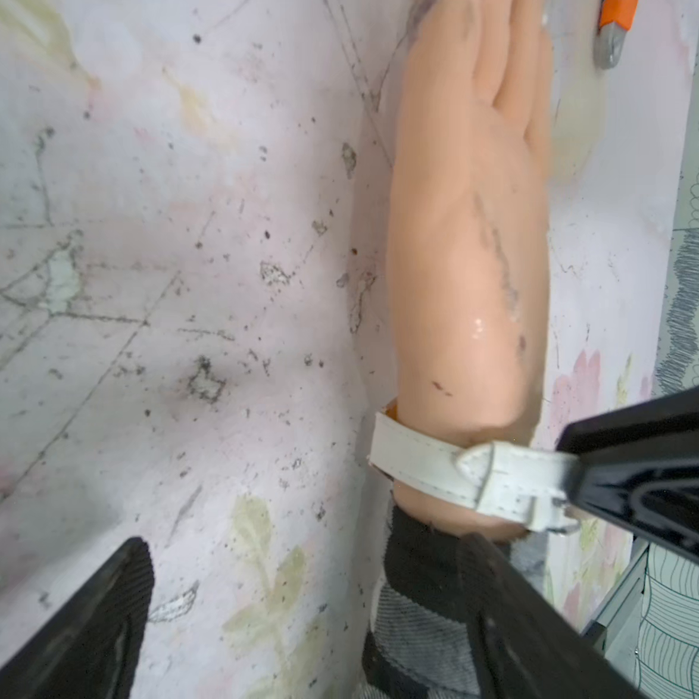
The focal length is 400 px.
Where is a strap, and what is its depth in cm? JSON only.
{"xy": [501, 479], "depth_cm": 10.5}
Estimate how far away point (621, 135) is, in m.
0.315
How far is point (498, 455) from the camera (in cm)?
10.4
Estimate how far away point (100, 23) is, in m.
0.090
